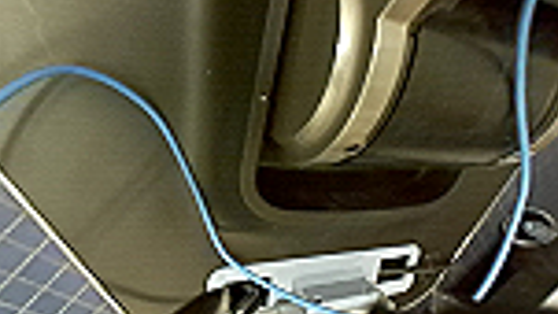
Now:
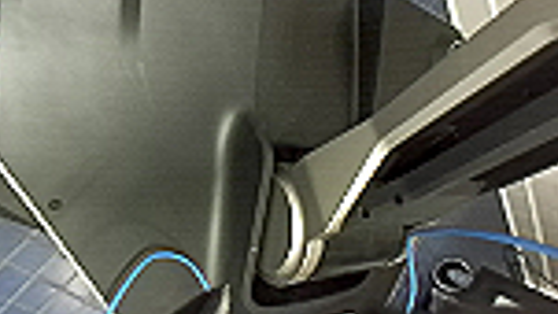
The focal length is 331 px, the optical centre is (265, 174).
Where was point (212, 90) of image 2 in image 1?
out of view
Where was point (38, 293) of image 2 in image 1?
hidden
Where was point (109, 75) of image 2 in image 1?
out of view
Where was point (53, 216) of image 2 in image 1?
out of view
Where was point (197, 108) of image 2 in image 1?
out of view
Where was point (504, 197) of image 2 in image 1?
out of view
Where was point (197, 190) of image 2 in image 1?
out of view
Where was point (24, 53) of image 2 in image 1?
out of view
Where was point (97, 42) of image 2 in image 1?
out of view
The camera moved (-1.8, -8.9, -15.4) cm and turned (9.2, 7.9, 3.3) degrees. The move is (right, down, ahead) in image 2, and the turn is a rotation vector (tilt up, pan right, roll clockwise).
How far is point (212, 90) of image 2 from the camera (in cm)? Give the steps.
Same point in image 1: out of view, so can't triangulate
Depth ≈ 33.4 cm
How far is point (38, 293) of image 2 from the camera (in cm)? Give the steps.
Same point in image 1: hidden, so can't triangulate
Depth ≈ 56.5 cm
